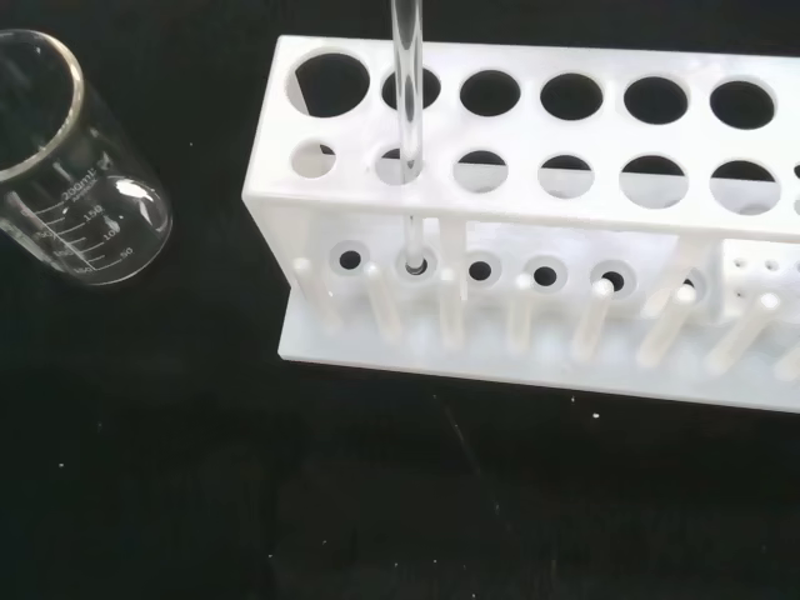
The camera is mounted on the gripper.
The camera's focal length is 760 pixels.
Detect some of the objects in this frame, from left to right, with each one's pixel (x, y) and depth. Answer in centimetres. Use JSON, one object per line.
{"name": "glass beaker", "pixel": [74, 194], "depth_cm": 29.5}
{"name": "white test tube rack", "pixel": [611, 221], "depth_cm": 24.5}

